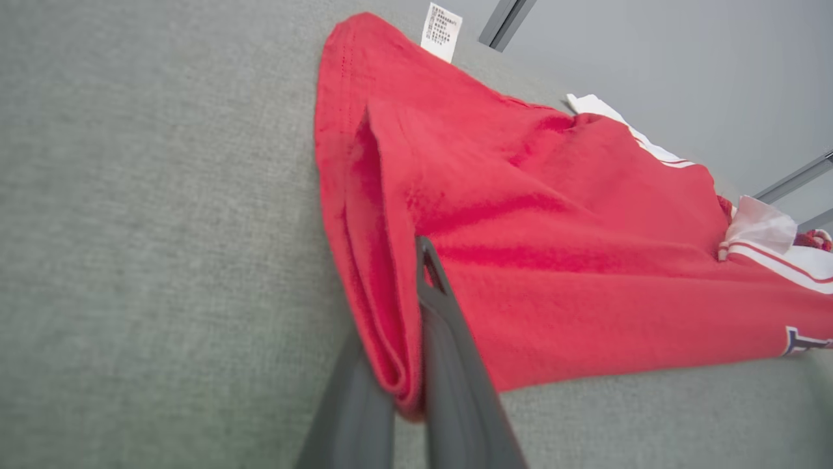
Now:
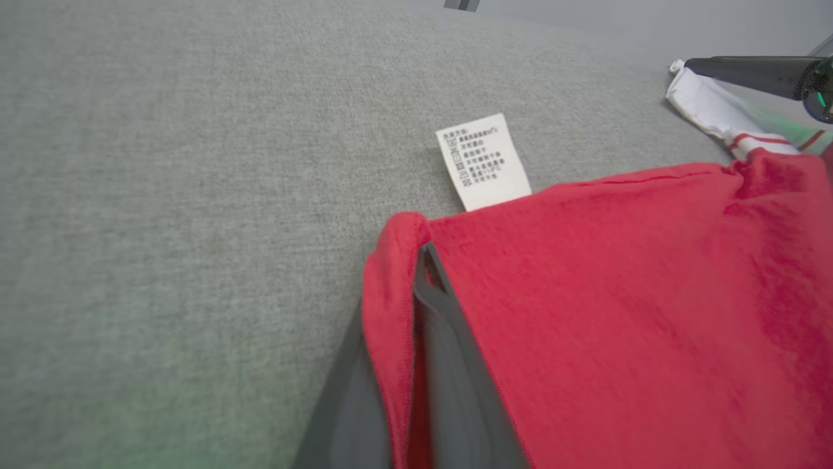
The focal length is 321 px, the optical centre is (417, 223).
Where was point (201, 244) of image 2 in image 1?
[290, 29]
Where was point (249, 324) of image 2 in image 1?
[302, 53]
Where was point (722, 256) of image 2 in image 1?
[554, 146]
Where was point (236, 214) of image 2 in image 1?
[308, 28]
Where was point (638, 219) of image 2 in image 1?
[509, 113]
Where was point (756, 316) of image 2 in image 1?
[558, 167]
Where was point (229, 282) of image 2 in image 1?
[298, 41]
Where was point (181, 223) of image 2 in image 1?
[284, 21]
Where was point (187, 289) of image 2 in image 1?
[281, 36]
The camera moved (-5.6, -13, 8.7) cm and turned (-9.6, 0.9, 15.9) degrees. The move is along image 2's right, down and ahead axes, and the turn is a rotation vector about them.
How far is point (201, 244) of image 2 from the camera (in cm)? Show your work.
Same point in image 1: (290, 29)
Lens distortion: small
Corrected for the turn = (290, 29) rotated by (9.6, -0.9, -15.9) degrees = (206, -4)
Shift in y = -4 - 244 = -248 px
Pixels from centre = -4 - 223 = -227 px
Depth = (focal length · move down - pixels from centre · move ahead) / shift = (321 · (-13) - (-227) · 8.7) / (-248) = (-4173 - (-1974.9)) / (-248) = -2198.1 / (-248) = 8.9 cm
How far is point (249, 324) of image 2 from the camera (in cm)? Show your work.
Same point in image 1: (302, 53)
Lens distortion: small
Corrected for the turn = (302, 53) rotated by (9.6, -0.9, -15.9) degrees = (229, 21)
Shift in y = 21 - 324 = -303 px
Pixels from centre = 21 - 223 = -202 px
Depth = (focal length · move down - pixels from centre · move ahead) / shift = (321 · (-13) - (-202) · 8.7) / (-303) = (-4173 - (-1757.4)) / (-303) = -2415.6 / (-303) = 8.0 cm
